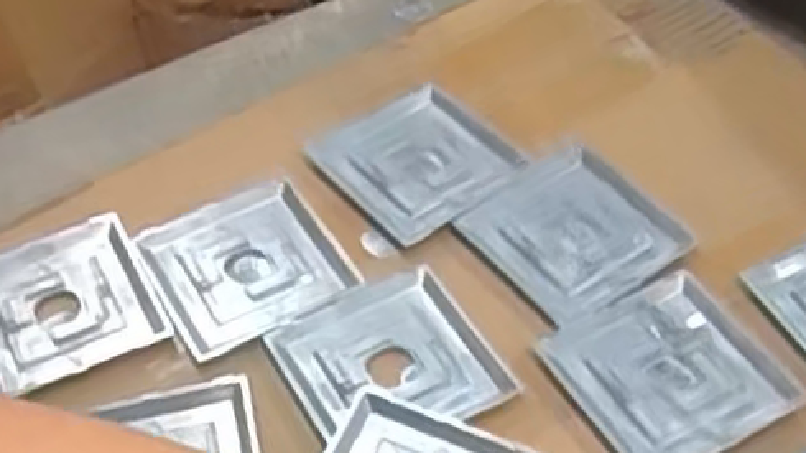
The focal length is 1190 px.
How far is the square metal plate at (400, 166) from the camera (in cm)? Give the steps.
Endpoints: (351, 204), (470, 113)
Real size ≈ 8.1 cm
Size in the image = sqrt((470 - 351)^2 + (204 - 113)^2) = 150 px
Distance = focal length * real size / size in the image = 1190 * 8.1 / 150 = 64.3 cm
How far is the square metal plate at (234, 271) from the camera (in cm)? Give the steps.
Endpoints: (163, 306), (324, 227)
Real size ≈ 9.0 cm
Size in the image = sqrt((324 - 163)^2 + (306 - 227)^2) = 179 px
Distance = focal length * real size / size in the image = 1190 * 9.0 / 179 = 59.8 cm
